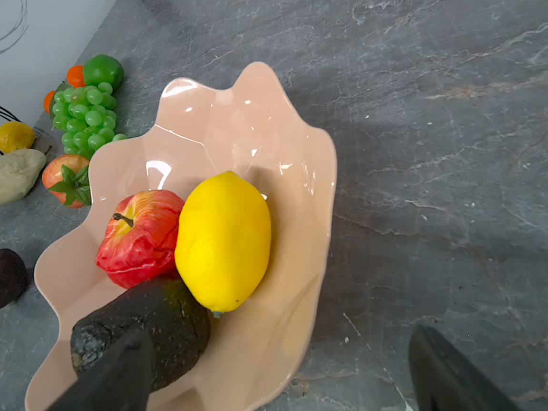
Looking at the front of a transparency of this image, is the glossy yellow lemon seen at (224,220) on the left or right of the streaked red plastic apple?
Right.
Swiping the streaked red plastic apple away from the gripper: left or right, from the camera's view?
Left.
